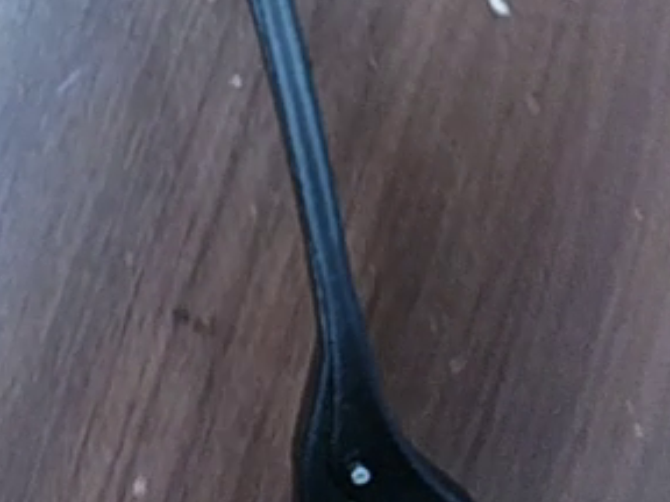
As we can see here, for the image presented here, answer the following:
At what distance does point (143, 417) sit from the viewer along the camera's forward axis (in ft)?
0.436

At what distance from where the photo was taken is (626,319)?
15.1 centimetres

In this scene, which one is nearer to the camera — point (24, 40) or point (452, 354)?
point (24, 40)

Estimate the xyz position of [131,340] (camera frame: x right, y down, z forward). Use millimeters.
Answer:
(-34, 16, 130)

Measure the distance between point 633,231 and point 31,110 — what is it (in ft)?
0.370

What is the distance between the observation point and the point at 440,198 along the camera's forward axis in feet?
0.449

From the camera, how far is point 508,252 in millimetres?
142

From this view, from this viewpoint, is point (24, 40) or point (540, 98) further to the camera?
point (540, 98)

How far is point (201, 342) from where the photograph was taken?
13.2 centimetres

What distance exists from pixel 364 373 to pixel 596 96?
77 mm

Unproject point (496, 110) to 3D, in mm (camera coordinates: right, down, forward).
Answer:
(29, -24, 136)

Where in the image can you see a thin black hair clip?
(273,47)

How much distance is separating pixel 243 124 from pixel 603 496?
108mm

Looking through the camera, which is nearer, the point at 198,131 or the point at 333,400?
the point at 333,400

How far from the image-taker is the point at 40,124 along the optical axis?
120 millimetres

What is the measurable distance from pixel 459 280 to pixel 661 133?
5.0 centimetres

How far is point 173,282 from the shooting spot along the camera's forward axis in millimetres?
129

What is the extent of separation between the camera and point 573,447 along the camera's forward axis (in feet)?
0.505
